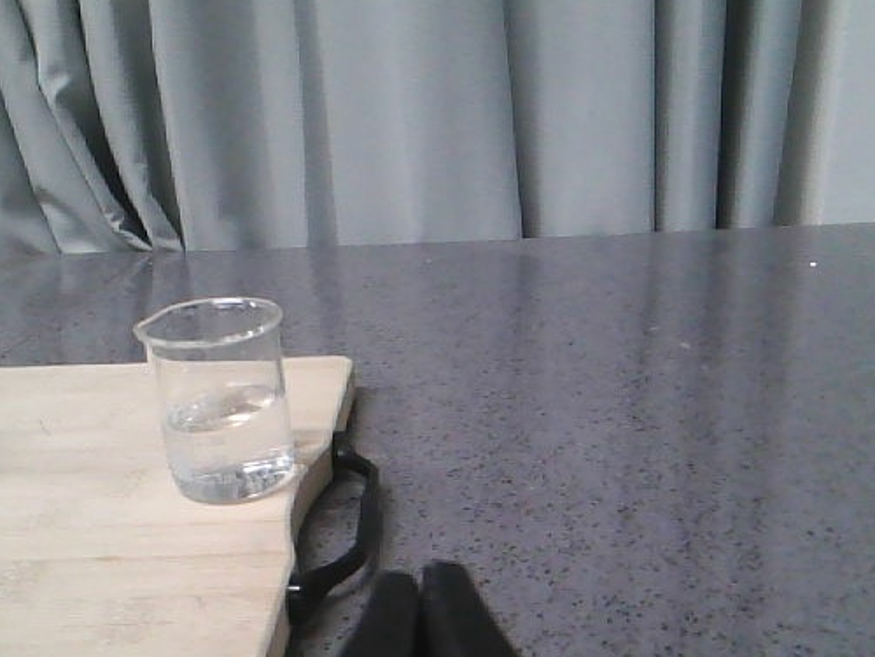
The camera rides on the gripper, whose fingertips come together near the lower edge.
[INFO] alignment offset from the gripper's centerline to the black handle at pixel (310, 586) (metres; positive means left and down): 0.03, 0.07
